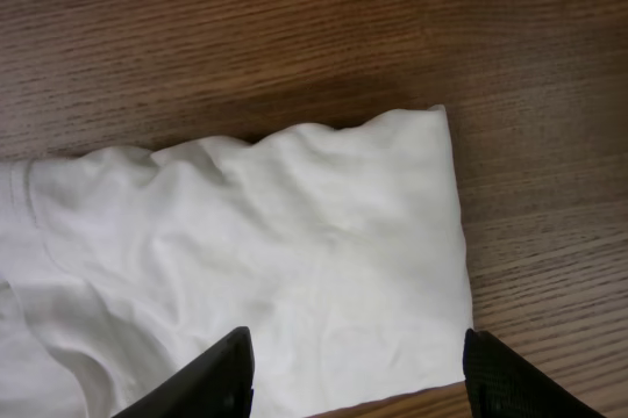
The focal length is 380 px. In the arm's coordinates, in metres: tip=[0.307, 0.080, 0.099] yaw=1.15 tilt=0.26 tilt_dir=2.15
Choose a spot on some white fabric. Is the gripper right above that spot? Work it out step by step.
White fabric: at (286, 236)
Where the gripper would land: (339, 238)
Gap right in the picture ≈ -0.026 m
Gap up in the picture ≈ 0.002 m
Picture right, in the arm's axes = (cos(yaw), sin(yaw)) = (cos(1.15), sin(1.15)) = (0.408, 0.913)
Picture up, in the arm's axes = (-sin(yaw), cos(yaw)) = (-0.913, 0.408)
Move = gap right × picture right + gap up × picture up = -0.026 × (0.408, 0.913) + 0.002 × (-0.913, 0.408) = (-0.012, -0.023) m
Goal = tip + move = (0.307, 0.080) + (-0.012, -0.023) = (0.295, 0.057) m
Distance to move = √((-0.012)² + (-0.023)²) = 0.026 m
Lined up (within 0.02 m)? 0.026 ≥ 0.02, so no
